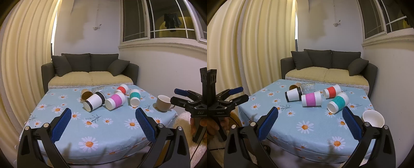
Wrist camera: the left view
The distance from the camera to the daisy tablecloth at x=90, y=124 is 28 centimetres.
Along the camera's viewing axis, the red-banded cup at x=121, y=89 is 50 centimetres out.
The distance from the camera to the beige mug at x=163, y=103 is 32 centimetres.
The brown cup at x=86, y=95 appears at a camera distance of 43 centimetres.
